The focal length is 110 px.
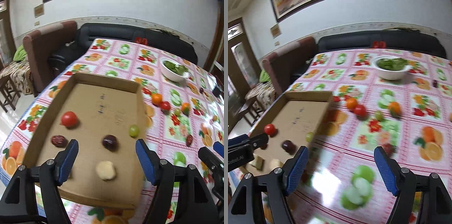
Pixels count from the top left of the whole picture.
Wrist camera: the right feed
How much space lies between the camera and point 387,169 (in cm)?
7.8

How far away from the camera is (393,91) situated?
31.8 cm

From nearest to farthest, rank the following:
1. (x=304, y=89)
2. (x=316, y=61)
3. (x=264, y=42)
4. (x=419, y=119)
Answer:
(x=419, y=119) → (x=304, y=89) → (x=316, y=61) → (x=264, y=42)

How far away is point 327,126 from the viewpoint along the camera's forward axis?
0.279 m

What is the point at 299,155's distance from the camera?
0.096m

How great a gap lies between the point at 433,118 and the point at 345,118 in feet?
0.766

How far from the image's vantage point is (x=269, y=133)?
0.883 feet

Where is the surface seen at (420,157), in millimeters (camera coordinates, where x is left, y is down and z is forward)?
(-157, 87, 166)

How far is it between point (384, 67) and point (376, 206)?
0.387m

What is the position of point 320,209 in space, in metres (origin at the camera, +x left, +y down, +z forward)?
(0.034, 0.164, 0.137)

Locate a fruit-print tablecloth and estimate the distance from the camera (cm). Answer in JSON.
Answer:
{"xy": [402, 151], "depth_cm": 18.8}

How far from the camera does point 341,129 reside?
26.1 centimetres

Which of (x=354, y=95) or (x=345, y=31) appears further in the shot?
(x=345, y=31)

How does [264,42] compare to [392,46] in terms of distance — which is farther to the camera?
[264,42]

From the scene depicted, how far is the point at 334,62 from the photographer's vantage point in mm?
535

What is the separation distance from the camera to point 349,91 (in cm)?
36.3

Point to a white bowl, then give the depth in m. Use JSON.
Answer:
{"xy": [391, 75], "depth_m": 0.331}

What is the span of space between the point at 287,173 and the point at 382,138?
0.651ft

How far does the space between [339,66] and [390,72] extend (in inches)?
10.61
